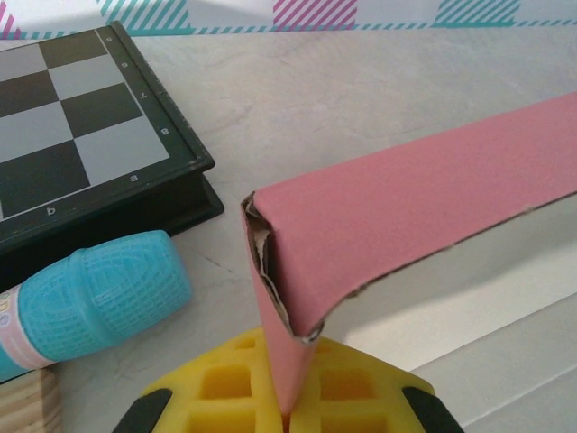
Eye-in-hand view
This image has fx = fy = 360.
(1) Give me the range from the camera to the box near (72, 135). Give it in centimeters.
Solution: About 19.5 cm.
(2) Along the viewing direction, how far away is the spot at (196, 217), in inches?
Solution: Close to 8.1 in.
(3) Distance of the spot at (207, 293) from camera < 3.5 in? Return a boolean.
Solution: false
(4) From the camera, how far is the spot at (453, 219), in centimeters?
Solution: About 6.0 cm from the camera.
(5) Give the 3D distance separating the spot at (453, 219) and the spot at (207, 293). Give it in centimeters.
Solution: Estimated: 14.7 cm.
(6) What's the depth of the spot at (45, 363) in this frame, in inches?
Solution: The camera is 5.6 in from the spot at (45, 363).
